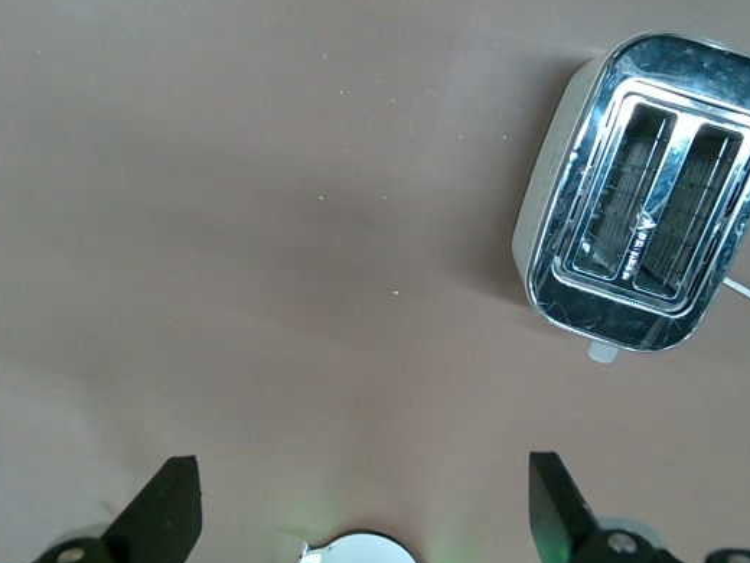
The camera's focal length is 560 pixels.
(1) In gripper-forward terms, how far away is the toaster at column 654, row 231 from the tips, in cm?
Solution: ~28.3 cm
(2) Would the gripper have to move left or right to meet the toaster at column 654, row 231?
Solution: Right
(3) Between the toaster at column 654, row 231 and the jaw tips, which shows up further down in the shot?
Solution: The jaw tips
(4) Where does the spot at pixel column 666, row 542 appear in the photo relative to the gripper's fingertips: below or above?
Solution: Below
